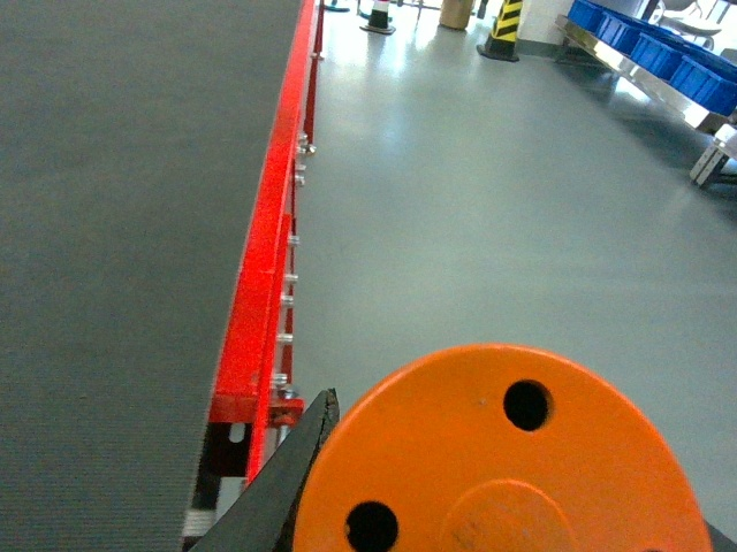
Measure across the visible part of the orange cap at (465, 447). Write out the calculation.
Physical size ~ 5.2 cm
Edges: (323, 447), (669, 447)
Apparent size = 669 - 323 = 346 px
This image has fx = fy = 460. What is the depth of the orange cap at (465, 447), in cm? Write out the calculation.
Distance = focal length * physical size / apparent size = 460 * 5.2 / 346 = 6.9 cm
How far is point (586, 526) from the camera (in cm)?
6.5
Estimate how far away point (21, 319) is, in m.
0.330
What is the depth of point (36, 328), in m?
0.327
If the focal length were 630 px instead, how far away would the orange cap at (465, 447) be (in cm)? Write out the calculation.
Distance = focal length * physical size / apparent size = 630 * 5.2 / 346 = 9.5 cm
